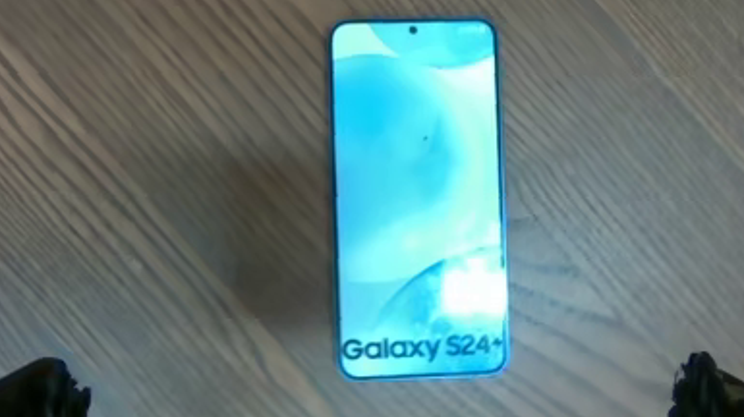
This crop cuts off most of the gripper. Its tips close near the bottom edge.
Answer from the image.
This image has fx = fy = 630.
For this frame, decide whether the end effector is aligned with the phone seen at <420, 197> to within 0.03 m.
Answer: No.
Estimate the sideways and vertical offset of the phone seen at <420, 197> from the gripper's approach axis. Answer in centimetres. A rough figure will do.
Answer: The gripper should go 2 cm right and 6 cm down.
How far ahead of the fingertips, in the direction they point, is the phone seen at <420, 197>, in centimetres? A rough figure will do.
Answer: That'd be 17 cm.
